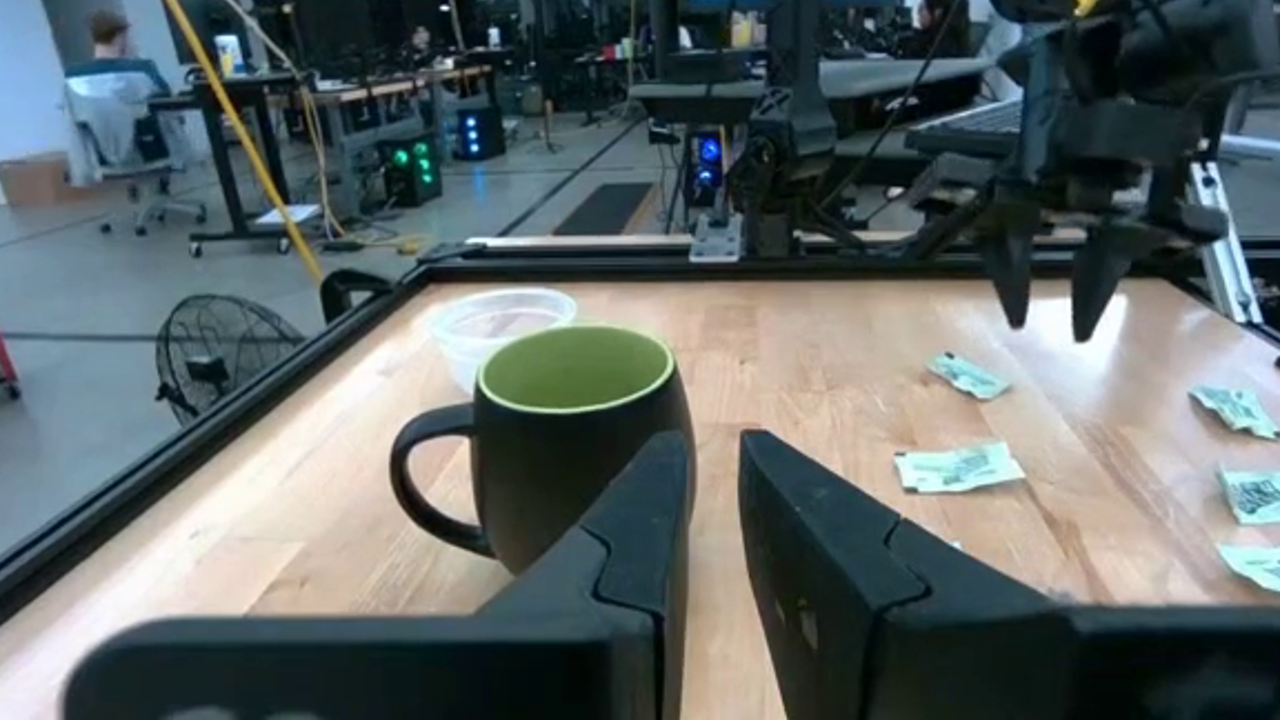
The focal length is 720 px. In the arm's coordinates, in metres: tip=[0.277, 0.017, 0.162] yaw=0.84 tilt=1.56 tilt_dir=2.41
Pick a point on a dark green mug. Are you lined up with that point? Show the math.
Dark green mug: at (576, 443)
Spot straight below the gripper: below the picture
Error right in the picture ≈ -0.038 m
Error up in the picture ≈ 0.144 m
Picture right, in the arm's axes = (cos(yaw), sin(yaw)) = (cos(0.84), sin(0.84)) = (0.667, 0.745)
Picture up, in the arm's axes = (-sin(yaw), cos(yaw)) = (-0.745, 0.667)
Move = error right × picture right + error up × picture up = -0.038 × (0.667, 0.745) + 0.144 × (-0.745, 0.667) = (-0.133, 0.068) m
New position = tip + move = (0.277, 0.017) + (-0.133, 0.068) = (0.144, 0.085) m
Distance to move = √((-0.133)² + 0.068²) = 0.149 m
Lined up (within 0.02 m)? 0.149 ≥ 0.02, so no
